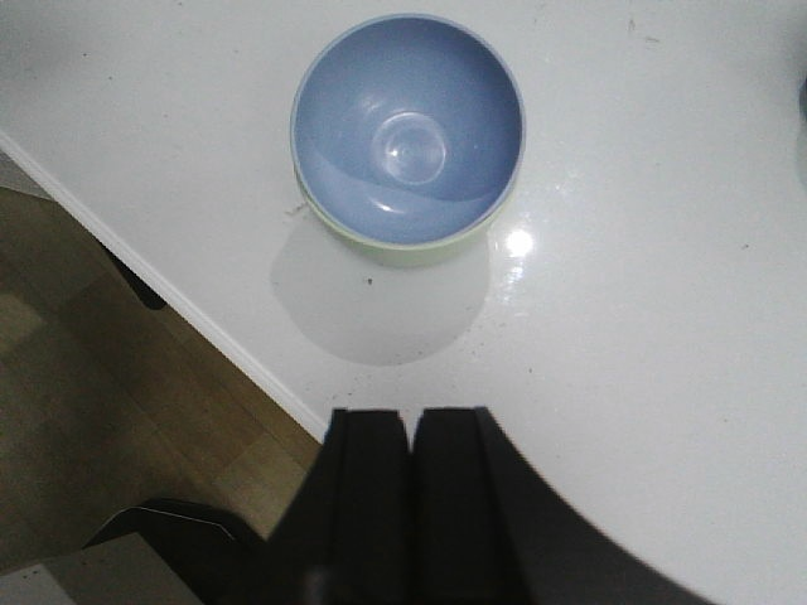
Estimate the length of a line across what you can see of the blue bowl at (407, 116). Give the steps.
Real size ≈ 13.1 cm
Opposite edges: (291, 132), (522, 132)
Size in pixels = 522 − 291 = 231 px
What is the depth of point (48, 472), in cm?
104.4
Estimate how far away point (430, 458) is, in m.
0.10
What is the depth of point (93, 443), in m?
1.07
